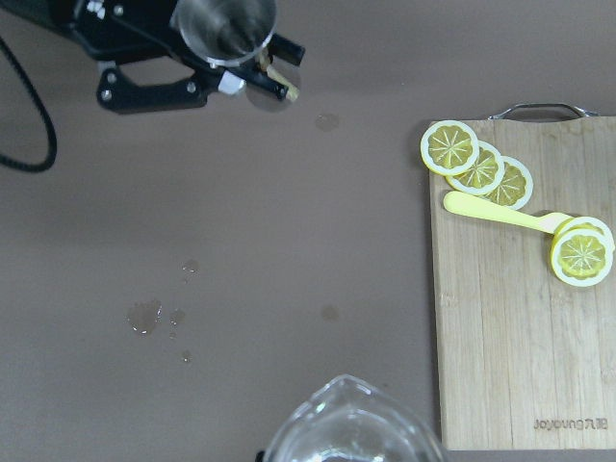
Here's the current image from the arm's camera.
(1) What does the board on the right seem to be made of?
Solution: Wood or bamboo
(2) How far does the spot @ (227, 21) lie from the point of view of this shot? Answer in mm.
Solution: Approx. 243mm
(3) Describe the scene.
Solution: A brownish-grey surface has a few drops of liquid on it, with a light cutting board on the right holding lemon slices and a pale yellow utensil. A black mechanical device with a shiny metal cup-like part reaches in at the top left, and a clear, shiny object is partly in view at the bottom.
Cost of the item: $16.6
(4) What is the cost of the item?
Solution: The item costs $16.6.
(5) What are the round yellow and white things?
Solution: Lemon slices
(6) Checking: how far is the point at (576, 212) from the spot @ (227, 21)? Answer in mm.
Solution: Approx. 386mm
